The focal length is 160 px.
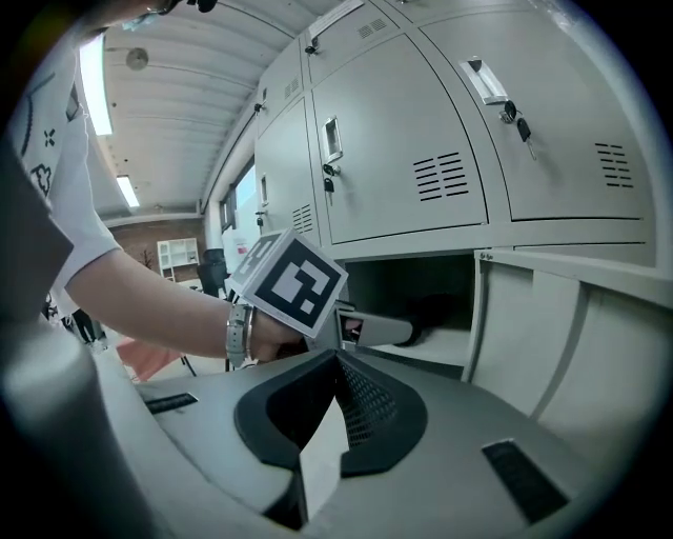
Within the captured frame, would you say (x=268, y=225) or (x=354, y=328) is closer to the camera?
(x=354, y=328)

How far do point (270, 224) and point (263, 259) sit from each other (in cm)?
40.1

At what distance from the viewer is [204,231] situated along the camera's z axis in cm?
358.3

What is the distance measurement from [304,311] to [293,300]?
0.037 ft

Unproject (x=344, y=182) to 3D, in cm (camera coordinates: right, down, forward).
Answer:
(1.3, -15.8, 27.3)

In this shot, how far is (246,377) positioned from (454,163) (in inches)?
11.59

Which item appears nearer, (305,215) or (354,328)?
(354,328)

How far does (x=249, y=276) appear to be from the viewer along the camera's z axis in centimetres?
10.3

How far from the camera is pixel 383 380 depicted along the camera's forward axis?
0.224 feet

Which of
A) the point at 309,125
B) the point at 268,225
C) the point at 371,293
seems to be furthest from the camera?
the point at 371,293

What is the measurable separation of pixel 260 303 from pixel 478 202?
0.26 m

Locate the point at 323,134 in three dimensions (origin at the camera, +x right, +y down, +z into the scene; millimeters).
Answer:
(-29, -285, 280)

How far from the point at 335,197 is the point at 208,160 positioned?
3.44 metres

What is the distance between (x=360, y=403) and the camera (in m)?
0.07

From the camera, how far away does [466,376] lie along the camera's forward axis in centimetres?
18.1

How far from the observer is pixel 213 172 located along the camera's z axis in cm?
224.8

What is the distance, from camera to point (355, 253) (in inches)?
11.18

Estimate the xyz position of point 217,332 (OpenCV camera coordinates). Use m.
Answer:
(-0.112, 0.060, 0.122)

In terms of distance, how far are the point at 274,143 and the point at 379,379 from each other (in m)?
0.58

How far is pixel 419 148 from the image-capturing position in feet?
0.60

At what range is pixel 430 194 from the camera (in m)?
0.19

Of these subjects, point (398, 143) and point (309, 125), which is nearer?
point (398, 143)

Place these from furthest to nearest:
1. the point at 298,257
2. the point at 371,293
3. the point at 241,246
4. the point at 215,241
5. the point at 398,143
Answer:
1. the point at 215,241
2. the point at 241,246
3. the point at 371,293
4. the point at 398,143
5. the point at 298,257
